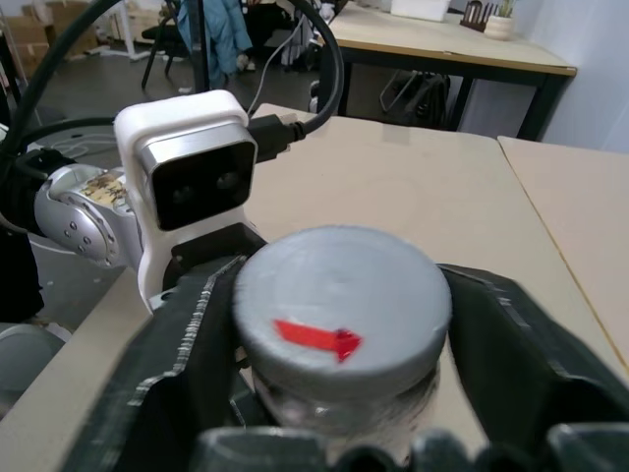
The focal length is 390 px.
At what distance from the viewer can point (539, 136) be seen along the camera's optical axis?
1.09 m

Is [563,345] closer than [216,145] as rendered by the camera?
Yes

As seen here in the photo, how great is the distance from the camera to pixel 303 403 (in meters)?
0.08

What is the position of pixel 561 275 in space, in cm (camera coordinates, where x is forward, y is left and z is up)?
(35.4, -23.2, -3.6)

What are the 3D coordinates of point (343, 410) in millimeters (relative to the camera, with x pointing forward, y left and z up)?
(77, -7, -35)

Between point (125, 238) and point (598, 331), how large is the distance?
0.35 m

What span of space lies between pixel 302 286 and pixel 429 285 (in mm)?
28

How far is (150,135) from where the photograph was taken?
0.430ft

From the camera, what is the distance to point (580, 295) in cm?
33.4

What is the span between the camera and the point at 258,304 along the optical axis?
0.08 meters

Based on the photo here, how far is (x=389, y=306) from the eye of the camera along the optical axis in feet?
0.27

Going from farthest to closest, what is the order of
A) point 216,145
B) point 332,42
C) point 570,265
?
point 570,265, point 332,42, point 216,145

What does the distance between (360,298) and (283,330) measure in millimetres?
18

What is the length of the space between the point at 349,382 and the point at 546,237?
0.41 meters

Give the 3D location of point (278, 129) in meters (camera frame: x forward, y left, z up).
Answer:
(0.162, 0.013, 0.045)

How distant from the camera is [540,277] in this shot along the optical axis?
1.151ft

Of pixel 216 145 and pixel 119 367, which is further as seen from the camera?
pixel 216 145

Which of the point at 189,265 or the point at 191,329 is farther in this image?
the point at 189,265

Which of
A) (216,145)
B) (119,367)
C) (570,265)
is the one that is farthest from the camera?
(570,265)

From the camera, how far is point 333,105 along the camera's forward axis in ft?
0.56

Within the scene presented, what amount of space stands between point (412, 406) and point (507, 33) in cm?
144.5

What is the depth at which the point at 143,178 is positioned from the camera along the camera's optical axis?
0.444 feet

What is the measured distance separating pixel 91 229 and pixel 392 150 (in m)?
0.43
